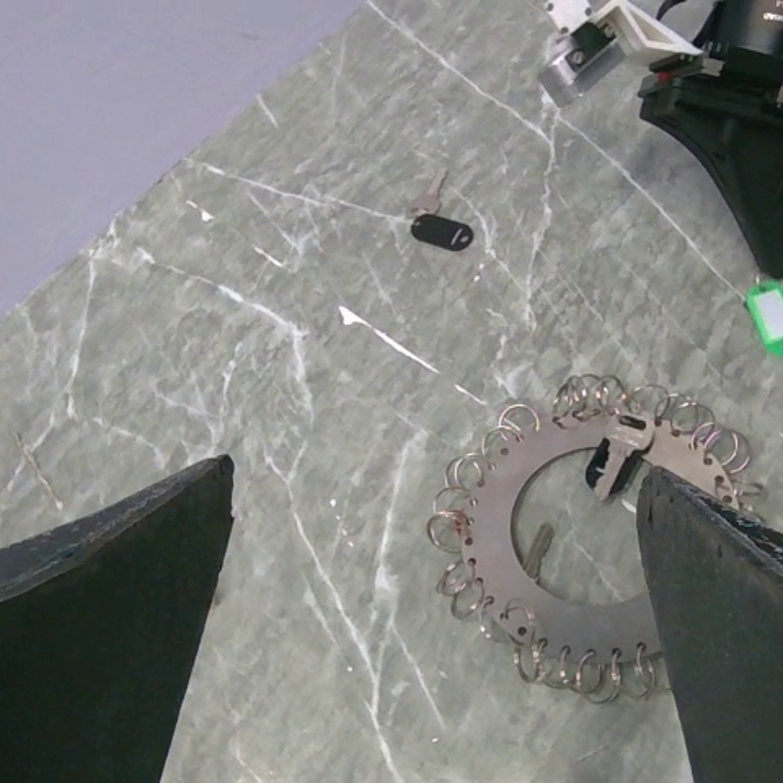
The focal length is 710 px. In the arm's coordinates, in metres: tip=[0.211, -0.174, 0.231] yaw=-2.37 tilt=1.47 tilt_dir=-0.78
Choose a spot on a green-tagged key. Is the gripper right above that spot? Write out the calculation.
Green-tagged key: at (777, 318)
Going straight down, the gripper lands at: (574, 683)
Gap right in the picture ≈ 0.128 m
Gap up in the picture ≈ 0.181 m
Picture right, in the arm's axes = (cos(yaw), sin(yaw)) = (cos(-2.37), sin(-2.37)) = (-0.717, -0.697)
Picture up, in the arm's axes = (-sin(yaw), cos(yaw)) = (0.697, -0.717)
Move = gap right * picture right + gap up * picture up = 0.128 * (-0.717, -0.697) + 0.181 * (0.697, -0.717) = (0.034, -0.219) m
New position = tip + move = (0.211, -0.174) + (0.034, -0.219) = (0.245, -0.393) m
Distance to move = sqrt(0.034^2 + (-0.219)^2) = 0.222 m
Lined up (within 0.02 m)? 0.222 >= 0.02, so no
